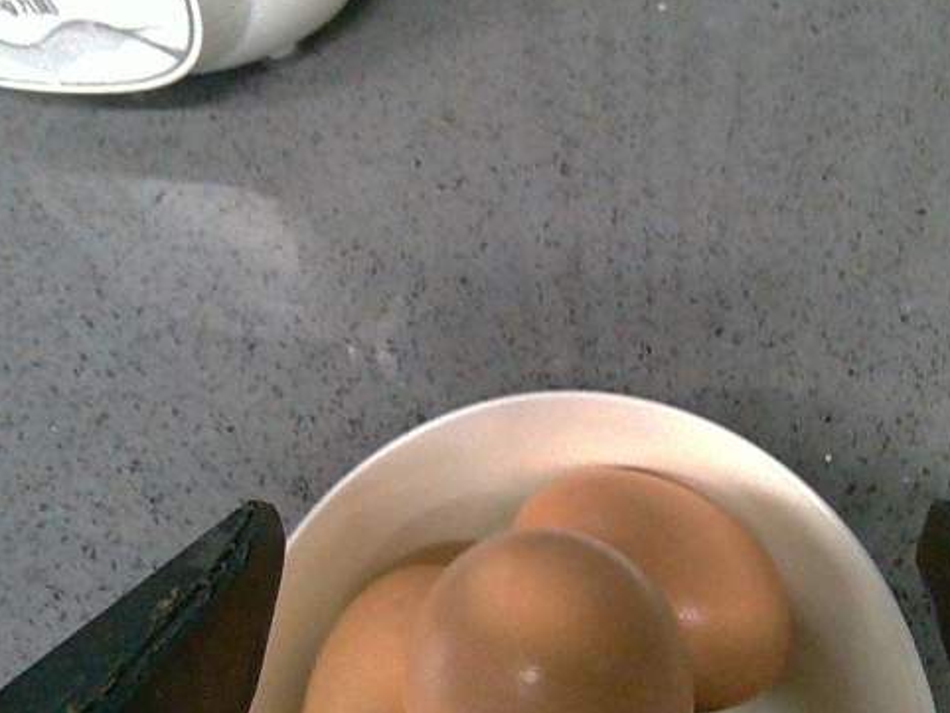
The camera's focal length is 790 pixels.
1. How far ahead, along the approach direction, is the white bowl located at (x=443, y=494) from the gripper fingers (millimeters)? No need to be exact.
Roughly 47 mm.
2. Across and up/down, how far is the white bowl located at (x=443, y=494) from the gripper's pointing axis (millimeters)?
24 mm to the left, then 35 mm down.
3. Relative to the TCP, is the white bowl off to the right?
Nope.
